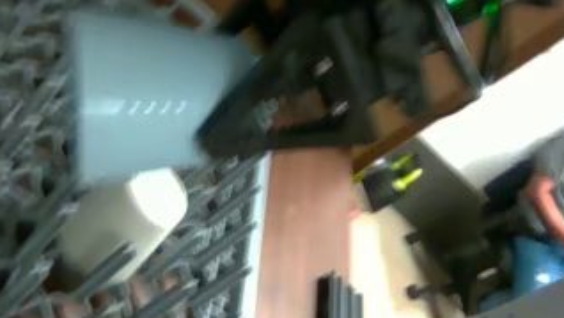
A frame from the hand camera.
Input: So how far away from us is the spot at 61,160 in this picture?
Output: The distance from the camera to the spot at 61,160 is 50.6 centimetres.
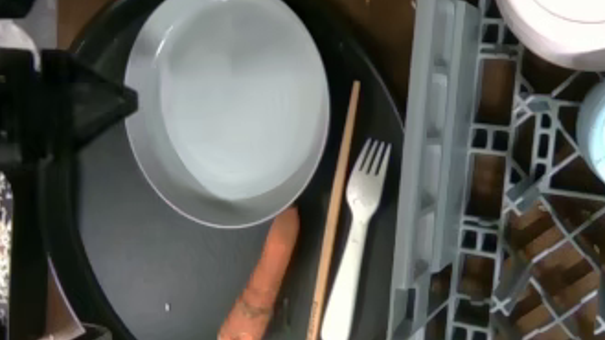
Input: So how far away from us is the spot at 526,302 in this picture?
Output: The distance from the camera to the spot at 526,302 is 38.2 centimetres.
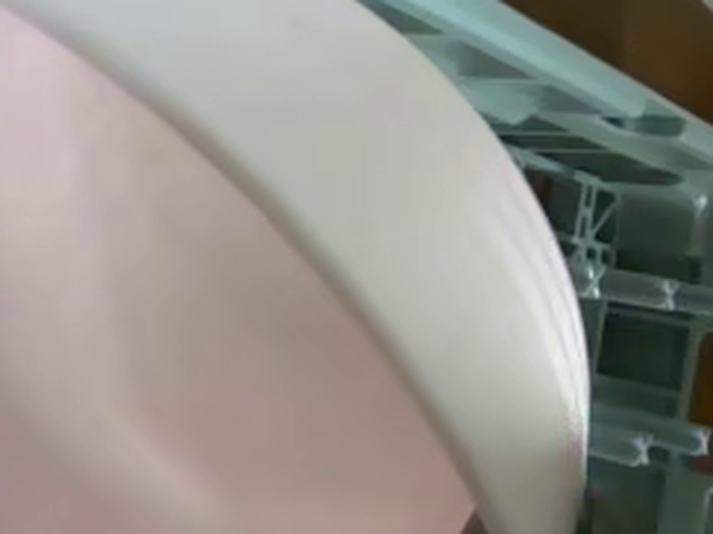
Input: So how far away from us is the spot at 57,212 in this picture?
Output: The distance from the camera to the spot at 57,212 is 14.2 centimetres.
